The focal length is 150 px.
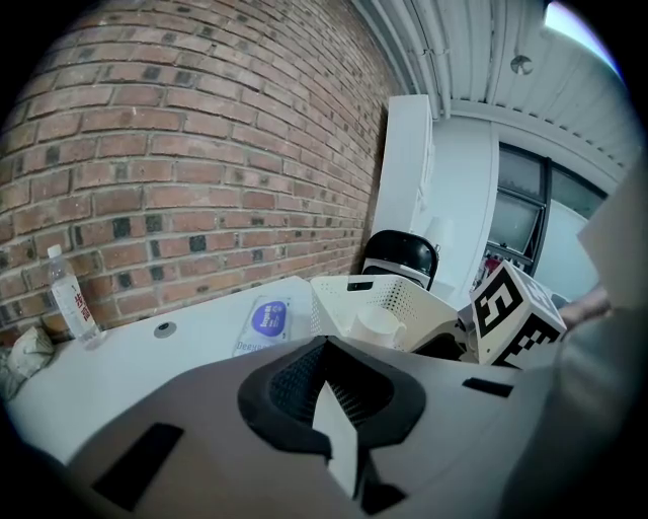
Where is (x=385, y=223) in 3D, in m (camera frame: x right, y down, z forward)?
(0.386, -0.244, 0.906)

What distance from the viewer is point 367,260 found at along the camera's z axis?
99.9 centimetres

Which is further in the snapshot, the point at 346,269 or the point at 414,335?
the point at 346,269

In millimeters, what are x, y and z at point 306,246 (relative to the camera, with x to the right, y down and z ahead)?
(-73, -66, 643)

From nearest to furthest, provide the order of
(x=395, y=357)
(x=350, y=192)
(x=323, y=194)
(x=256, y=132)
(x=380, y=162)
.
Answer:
(x=395, y=357) < (x=256, y=132) < (x=323, y=194) < (x=350, y=192) < (x=380, y=162)

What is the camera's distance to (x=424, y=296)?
12.02 inches

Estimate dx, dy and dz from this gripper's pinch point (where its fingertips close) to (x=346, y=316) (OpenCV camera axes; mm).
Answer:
(47, 76, 241)

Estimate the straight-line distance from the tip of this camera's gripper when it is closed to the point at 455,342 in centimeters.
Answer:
17.6

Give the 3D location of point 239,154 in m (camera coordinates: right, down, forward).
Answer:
(-0.221, -0.284, 0.325)

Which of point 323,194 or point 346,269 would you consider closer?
point 323,194

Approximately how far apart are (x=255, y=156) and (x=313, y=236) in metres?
0.38

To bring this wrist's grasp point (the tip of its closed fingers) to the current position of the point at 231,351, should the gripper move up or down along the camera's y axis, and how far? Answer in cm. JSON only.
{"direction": "down", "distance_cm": 12.3}

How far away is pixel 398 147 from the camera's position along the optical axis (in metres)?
0.75

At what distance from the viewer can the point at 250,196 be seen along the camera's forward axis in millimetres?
393

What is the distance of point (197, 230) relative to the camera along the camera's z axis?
1.027 feet

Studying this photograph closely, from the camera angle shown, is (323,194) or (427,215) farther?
(427,215)

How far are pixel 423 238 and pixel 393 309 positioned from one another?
607 millimetres

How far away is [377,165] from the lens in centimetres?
91.7

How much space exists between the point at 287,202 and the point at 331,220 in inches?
10.97

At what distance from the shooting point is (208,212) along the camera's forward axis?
1.048 ft

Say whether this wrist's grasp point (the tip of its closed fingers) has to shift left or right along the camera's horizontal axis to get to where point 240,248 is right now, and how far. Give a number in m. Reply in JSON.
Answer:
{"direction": "left", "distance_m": 0.254}

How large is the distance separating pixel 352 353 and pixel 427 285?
90.9 cm

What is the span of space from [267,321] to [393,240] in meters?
0.82

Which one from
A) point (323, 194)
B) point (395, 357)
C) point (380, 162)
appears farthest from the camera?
point (380, 162)

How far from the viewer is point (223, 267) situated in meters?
0.39

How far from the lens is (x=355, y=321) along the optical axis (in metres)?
0.27

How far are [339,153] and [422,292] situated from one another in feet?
2.17
